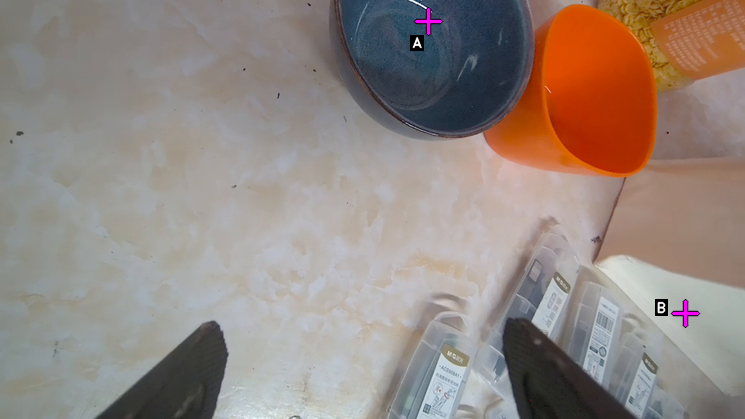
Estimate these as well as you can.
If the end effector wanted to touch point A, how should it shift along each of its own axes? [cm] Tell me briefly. The fingertips need to go 5.4 cm right, 7.1 cm up and 21.0 cm forward.
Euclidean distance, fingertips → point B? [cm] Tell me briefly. I'd put it at 37.2 cm.
